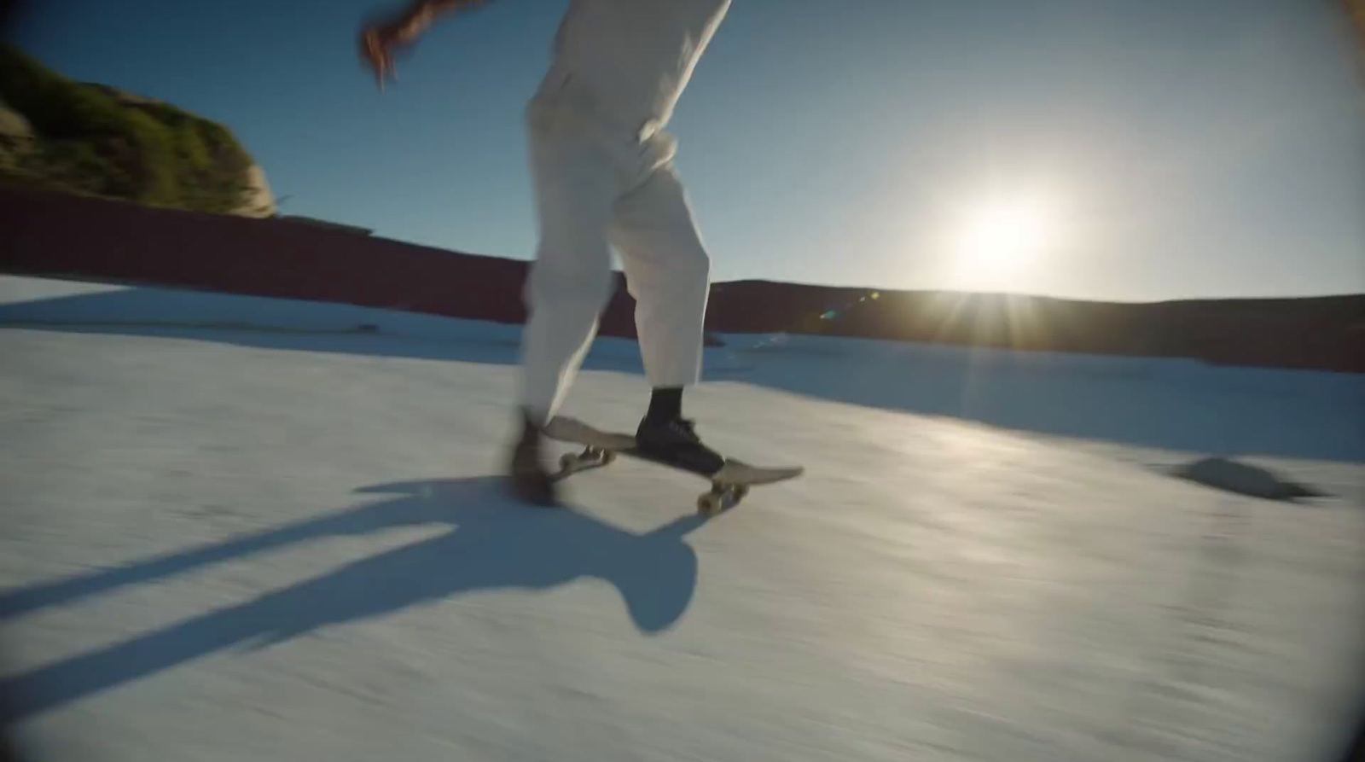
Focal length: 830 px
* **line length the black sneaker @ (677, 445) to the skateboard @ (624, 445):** 0.18 m
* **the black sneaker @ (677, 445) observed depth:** 2.24 m
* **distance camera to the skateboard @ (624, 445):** 2.35 m
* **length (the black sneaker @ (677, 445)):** 0.25 m
